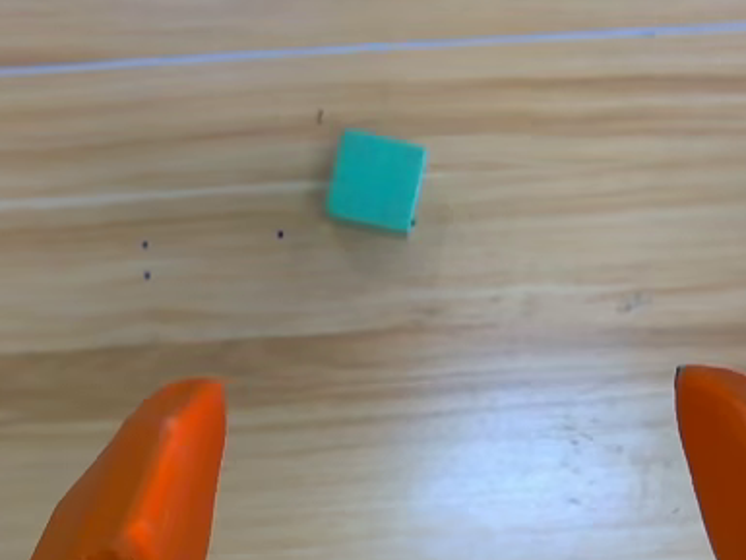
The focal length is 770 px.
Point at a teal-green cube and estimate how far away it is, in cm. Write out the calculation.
Position in the image: (378, 169)
Edge pixels: (333, 171), (420, 191)
Size in pixels = sqrt((420 - 333)^2 + (191 - 171)^2) = 89 px
Actual size: about 4.1 cm
Distance = focal length * actual size / size in pixels = 770 * 4.1 / 89 = 35.5 cm
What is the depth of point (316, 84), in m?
0.388
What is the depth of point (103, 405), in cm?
39.4
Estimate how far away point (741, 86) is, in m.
0.391
